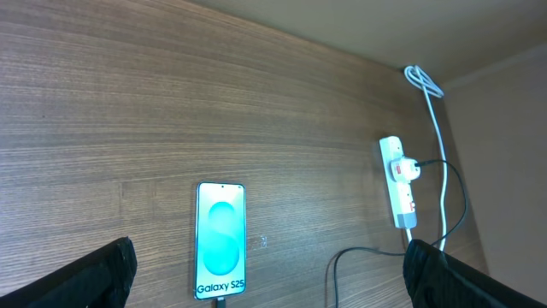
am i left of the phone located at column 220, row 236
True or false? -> false
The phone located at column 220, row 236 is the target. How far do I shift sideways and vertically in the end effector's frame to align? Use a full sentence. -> It's 7.0 centimeters left and 18.7 centimeters down in the gripper's frame.
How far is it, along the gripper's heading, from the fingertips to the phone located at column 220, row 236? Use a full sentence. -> Ignoring sideways offset, the phone located at column 220, row 236 is ahead of the fingertips along the tool axis by 21.1 centimeters.
